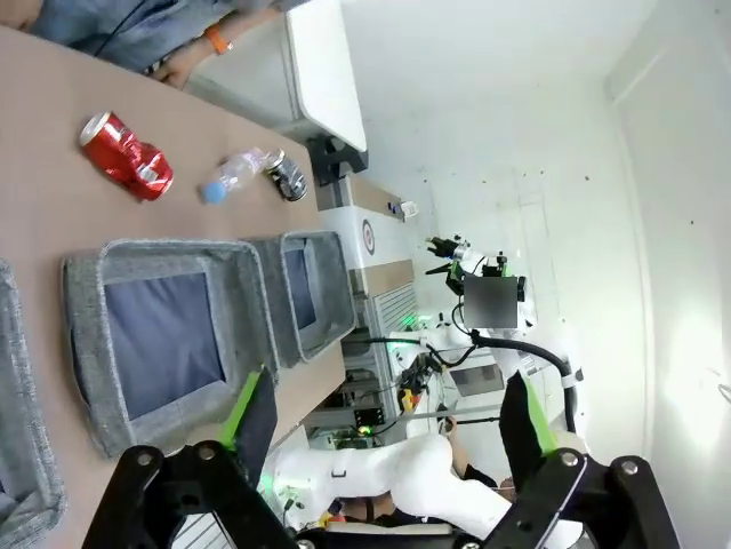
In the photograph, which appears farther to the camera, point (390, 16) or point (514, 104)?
point (514, 104)

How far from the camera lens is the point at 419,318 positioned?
2.503 meters

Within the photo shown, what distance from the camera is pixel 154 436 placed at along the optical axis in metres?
0.420

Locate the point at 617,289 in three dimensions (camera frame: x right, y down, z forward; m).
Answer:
(2.042, 0.087, 3.003)

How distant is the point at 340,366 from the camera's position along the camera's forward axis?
1.008 metres

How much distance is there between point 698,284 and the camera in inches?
80.06

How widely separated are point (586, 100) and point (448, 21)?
5.457 ft

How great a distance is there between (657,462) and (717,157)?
262.8 centimetres

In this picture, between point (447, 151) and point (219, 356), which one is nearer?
point (219, 356)

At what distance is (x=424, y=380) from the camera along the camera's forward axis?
2.216 meters

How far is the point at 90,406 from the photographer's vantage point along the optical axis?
33.0 centimetres

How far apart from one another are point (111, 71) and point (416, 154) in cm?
315.1

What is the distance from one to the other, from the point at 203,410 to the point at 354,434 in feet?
5.811

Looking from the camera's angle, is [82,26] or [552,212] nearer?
[82,26]

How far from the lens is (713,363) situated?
1878 mm

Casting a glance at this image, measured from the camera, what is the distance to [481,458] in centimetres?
319.2

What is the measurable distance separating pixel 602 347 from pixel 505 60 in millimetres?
2383

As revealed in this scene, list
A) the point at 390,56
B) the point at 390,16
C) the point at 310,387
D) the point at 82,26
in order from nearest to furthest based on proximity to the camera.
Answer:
the point at 82,26 → the point at 310,387 → the point at 390,16 → the point at 390,56

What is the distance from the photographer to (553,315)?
318.6cm

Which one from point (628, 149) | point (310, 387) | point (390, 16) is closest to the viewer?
point (310, 387)

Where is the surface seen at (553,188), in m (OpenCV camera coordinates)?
(1.489, -0.737, 3.086)

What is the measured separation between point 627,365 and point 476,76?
2642 millimetres

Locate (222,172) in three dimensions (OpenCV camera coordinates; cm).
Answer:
(-23.7, -17.2, 62.6)
